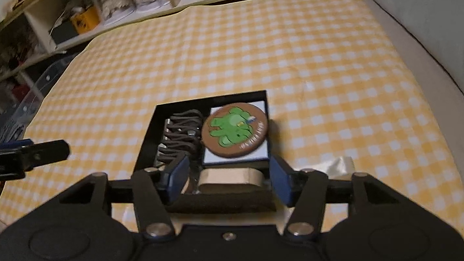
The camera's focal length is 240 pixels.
<question>Would the round wooden disc at pixel [234, 130] make it through a 50 mm-wide passage? Write 1 for yes and 0 for no.</question>
<answer>0</answer>
